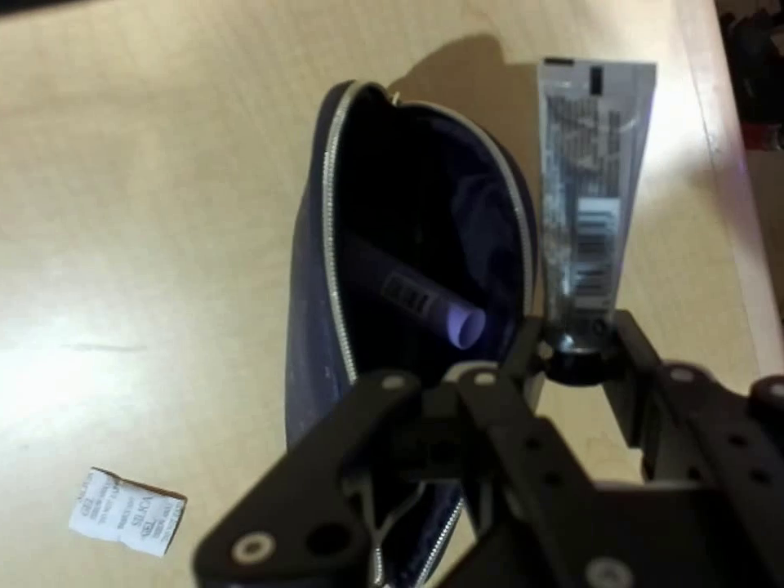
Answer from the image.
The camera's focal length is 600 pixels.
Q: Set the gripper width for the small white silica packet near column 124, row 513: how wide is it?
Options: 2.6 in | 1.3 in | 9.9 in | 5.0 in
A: 1.3 in
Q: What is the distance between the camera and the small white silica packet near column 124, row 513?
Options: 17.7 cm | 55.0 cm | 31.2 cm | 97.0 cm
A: 31.2 cm
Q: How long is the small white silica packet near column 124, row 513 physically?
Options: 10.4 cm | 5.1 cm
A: 5.1 cm
